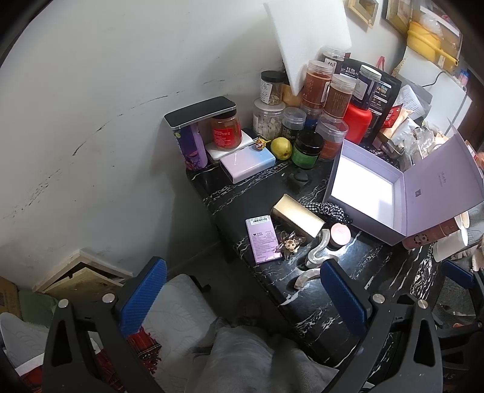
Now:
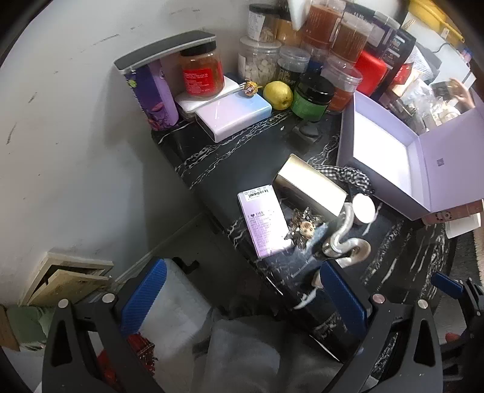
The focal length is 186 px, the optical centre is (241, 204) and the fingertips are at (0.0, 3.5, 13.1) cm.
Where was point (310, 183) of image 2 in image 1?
[296, 214]
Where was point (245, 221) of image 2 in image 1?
[249, 238]
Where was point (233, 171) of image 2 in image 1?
[244, 204]
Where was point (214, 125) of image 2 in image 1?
[233, 171]
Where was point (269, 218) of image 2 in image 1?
[265, 236]
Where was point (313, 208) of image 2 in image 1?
[298, 232]
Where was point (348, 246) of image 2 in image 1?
[322, 260]
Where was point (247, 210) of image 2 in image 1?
[251, 231]
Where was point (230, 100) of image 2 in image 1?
[245, 152]
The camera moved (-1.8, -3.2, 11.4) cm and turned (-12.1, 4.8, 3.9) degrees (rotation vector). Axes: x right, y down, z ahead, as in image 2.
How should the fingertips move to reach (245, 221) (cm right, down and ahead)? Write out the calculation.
Match in image 1: (249, 238)
Lens distortion: too large to triangulate
Estimated depth ≈ 25.6 cm
Right of the camera = (x - centre x) × depth / focal length = (245 - 241) × 25.6 / 186 = 0.6 cm
Down from the camera = (y - centre y) × depth / focal length = (221 - 204) × 25.6 / 186 = 2.3 cm
From the fingertips = (right, down, depth) - fingertips = (0.6, 2.3, 25.6) - (0.0, 3.5, 13.1) = (0.6, -1.2, 12.5) cm
Would the fingertips close on that exact spot? no
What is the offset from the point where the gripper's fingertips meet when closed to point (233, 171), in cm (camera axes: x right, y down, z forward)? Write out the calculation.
Match in image 1: (244, 204)
Lens distortion: small
Without the rotation = (244, 204) rotated by (12.1, -4.8, -3.9) degrees = (227, 164)
Disparity in y = 164 - 171 = -7 px, too small to triangulate
Estimated depth ≈ 28.0 cm
Right of the camera ≈ -1.1 cm
Down from the camera ≈ -5.1 cm
From the fingertips = (right, down, depth) - fingertips = (-1.1, -5.1, 28.0) - (0.0, 3.5, 13.1) = (-1.1, -8.6, 14.9) cm
Would the fingertips close on that exact spot? no
